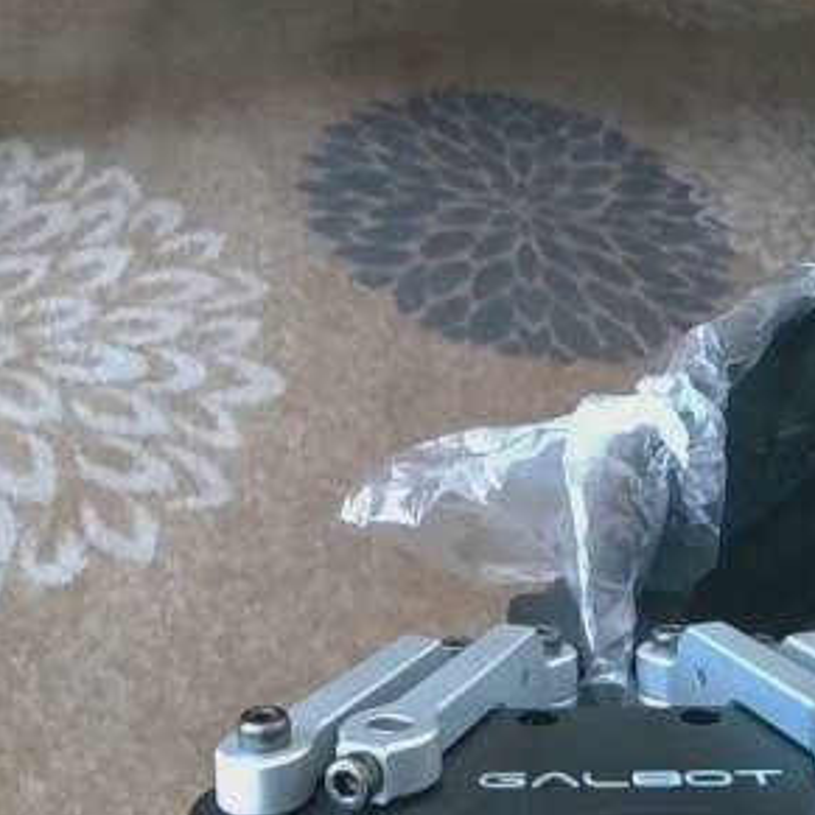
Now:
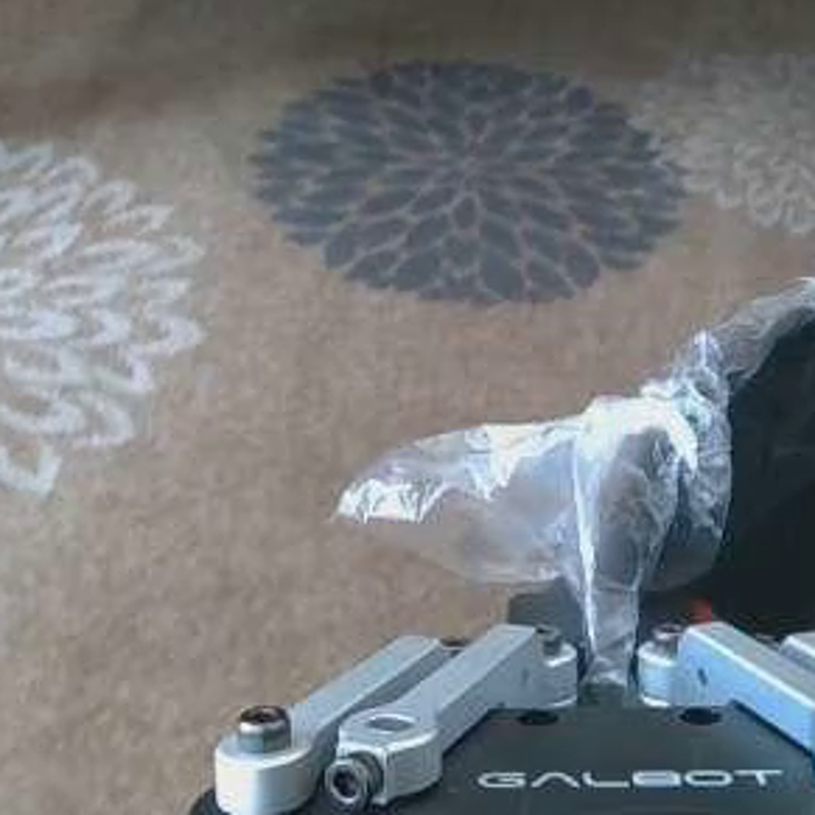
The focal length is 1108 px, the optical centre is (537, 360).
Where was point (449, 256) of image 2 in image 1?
[519, 307]
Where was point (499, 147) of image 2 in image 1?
[548, 190]
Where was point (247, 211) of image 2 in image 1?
[307, 244]
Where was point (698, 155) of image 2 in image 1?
[738, 212]
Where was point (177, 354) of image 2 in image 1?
[261, 405]
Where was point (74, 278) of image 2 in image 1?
[134, 311]
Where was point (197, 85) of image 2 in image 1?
[228, 96]
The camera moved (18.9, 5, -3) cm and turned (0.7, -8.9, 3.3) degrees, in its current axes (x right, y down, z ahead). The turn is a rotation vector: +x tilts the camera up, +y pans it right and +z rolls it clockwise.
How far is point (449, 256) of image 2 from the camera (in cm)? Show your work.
Match in image 1: (519, 307)
Lens distortion: small
With the camera's turn undone = (519, 307) rotated by (-0.7, 8.9, -3.3) degrees = (689, 316)
Parallax in x = 689 - 449 = 240 px
Pixels from centre = 689 - 537 = 152 px
Depth = (focal length × move right - pixels from centre × move ahead) / parallax = (1108 × 18.9 - 152 × (-3)) / 240 = (20941.2 - (-456)) / 240 = 21397.2 / 240 = 89.2 cm
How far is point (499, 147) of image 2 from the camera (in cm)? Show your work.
Match in image 1: (548, 190)
Lens distortion: small
With the camera's turn undone = (548, 190) rotated by (-0.7, 8.9, -3.3) degrees = (712, 196)
Parallax in x = 712 - 499 = 213 px
Pixels from centre = 712 - 537 = 175 px
Depth = (focal length × move right - pixels from centre × move ahead) / parallax = (1108 × 18.9 - 175 × (-3)) / 213 = (20941.2 - (-525)) / 213 = 21466.2 / 213 = 100.8 cm
